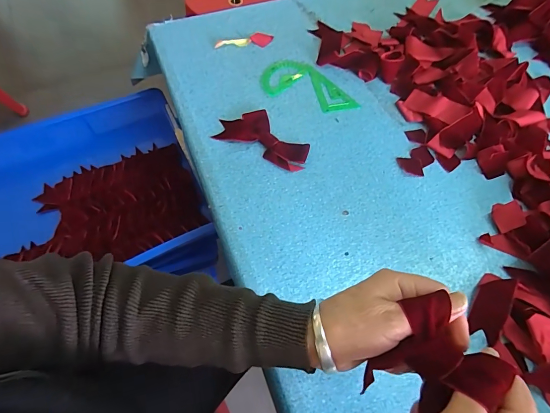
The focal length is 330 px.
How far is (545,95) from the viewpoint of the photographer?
1.858ft

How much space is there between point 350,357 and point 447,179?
35.2 cm

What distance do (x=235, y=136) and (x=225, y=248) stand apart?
0.574 feet

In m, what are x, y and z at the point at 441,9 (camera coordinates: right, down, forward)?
(0.333, -0.395, 0.656)

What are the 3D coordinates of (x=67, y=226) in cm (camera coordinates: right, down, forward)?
(-41.0, 4.0, 64.5)

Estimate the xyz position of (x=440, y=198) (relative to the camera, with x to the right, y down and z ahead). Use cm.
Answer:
(24.1, -1.2, 47.7)

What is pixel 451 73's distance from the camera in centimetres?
54.5

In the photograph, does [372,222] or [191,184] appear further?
[191,184]

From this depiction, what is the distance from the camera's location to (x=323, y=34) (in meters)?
0.61

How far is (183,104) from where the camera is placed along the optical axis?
52.4 centimetres

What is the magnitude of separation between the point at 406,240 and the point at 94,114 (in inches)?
26.29

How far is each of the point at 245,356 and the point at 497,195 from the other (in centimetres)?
43.4

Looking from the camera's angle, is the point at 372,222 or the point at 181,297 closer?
the point at 181,297

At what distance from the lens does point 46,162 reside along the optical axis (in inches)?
27.72

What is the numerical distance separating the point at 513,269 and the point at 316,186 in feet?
0.92

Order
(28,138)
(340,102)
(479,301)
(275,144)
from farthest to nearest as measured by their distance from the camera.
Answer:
1. (28,138)
2. (340,102)
3. (275,144)
4. (479,301)

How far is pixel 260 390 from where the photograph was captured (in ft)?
3.27

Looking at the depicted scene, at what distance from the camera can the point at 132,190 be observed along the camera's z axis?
68.0 cm

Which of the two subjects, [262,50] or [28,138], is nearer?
[262,50]

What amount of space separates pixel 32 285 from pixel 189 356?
138mm

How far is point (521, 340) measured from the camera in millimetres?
384

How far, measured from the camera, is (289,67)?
0.58m

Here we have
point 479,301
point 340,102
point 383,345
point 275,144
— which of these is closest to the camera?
point 383,345
